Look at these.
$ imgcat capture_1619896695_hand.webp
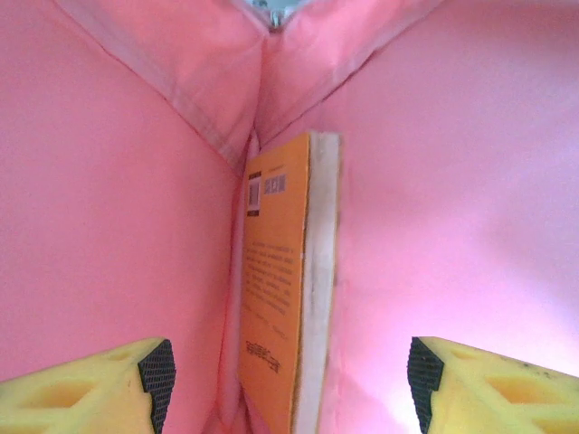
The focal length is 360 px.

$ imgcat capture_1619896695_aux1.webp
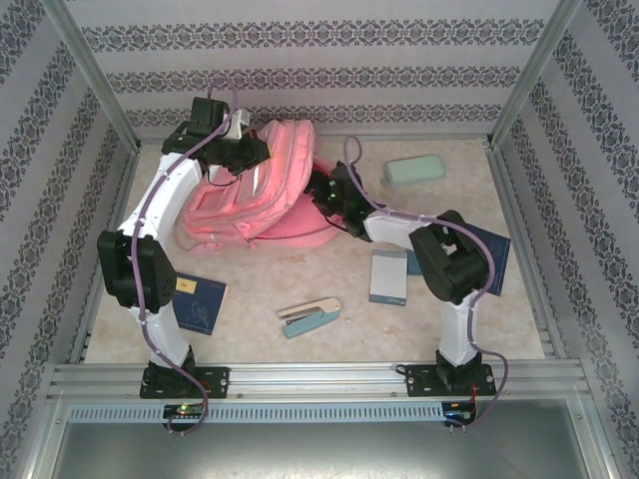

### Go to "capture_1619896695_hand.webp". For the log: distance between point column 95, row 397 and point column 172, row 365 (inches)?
1.2 inches.

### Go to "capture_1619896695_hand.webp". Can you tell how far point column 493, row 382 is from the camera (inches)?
2.7 inches.

